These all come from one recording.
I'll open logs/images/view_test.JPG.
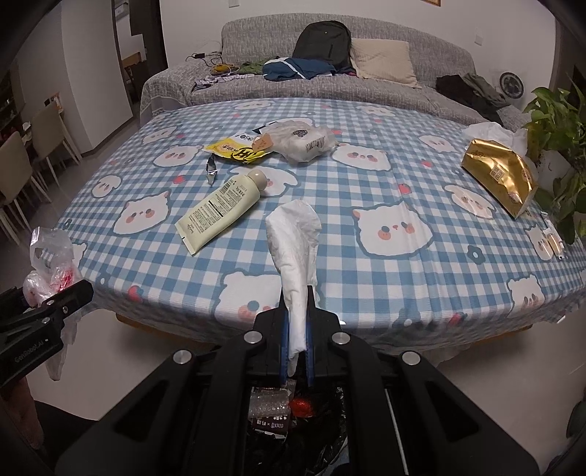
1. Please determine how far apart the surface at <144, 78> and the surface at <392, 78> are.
Roughly 376.3 cm
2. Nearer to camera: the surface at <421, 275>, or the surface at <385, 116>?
The surface at <421, 275>
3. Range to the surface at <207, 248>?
Roughly 23.1 cm
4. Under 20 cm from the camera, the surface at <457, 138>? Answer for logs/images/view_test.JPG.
No
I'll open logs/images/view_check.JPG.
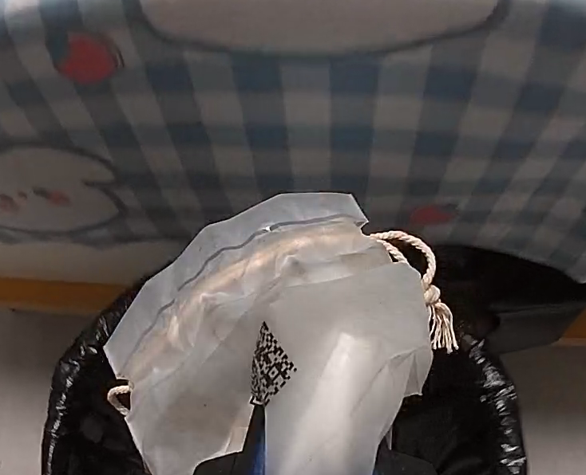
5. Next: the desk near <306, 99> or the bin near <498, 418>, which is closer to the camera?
The desk
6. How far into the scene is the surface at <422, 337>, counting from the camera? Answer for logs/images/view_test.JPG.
Roughly 20.2 cm
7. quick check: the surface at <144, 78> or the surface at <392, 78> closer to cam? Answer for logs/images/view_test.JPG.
The surface at <392, 78>
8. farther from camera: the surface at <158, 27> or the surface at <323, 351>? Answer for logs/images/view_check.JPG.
The surface at <158, 27>
